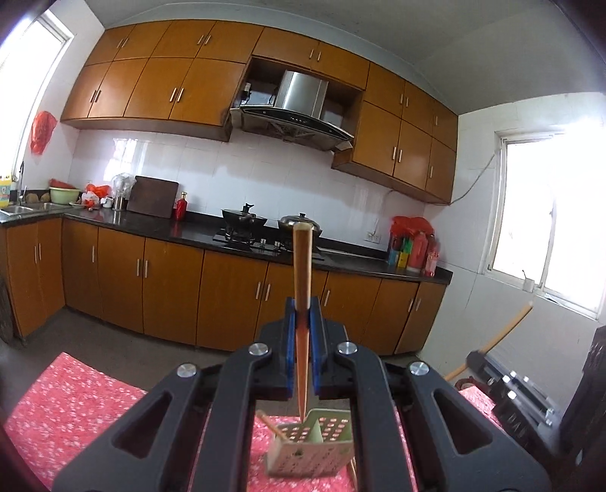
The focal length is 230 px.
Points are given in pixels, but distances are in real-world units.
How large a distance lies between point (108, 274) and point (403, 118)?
2.522m

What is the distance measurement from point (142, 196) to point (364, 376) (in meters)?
2.019

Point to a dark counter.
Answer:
(196, 230)

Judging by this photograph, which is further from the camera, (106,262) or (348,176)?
(348,176)

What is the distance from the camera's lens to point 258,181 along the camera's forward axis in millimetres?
1823

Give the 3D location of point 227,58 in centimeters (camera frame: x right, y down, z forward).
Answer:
(-54.5, -137.8, 121.3)

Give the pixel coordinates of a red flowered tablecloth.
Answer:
(75, 408)

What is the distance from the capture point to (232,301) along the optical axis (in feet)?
4.452

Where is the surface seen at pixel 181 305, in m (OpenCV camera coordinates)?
(-0.749, 0.365, 1.281)

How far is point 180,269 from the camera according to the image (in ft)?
4.069

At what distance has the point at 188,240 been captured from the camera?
48.48 inches

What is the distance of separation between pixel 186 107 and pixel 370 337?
2.165 meters

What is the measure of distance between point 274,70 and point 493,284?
238.7cm

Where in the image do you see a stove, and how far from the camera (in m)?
(270, 248), 1.477 m

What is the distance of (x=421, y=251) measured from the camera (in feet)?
6.097

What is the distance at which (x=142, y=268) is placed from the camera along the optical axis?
117.5 centimetres

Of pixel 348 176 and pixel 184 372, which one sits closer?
pixel 184 372

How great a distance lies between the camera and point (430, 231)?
6.599 ft

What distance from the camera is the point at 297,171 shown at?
1.887 meters

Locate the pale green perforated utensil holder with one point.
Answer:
(310, 450)

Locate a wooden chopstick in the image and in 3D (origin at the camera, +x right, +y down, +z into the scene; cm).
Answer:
(302, 265), at (0.0, 0.8, 9.8)

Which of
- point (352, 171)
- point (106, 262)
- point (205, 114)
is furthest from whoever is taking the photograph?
point (352, 171)
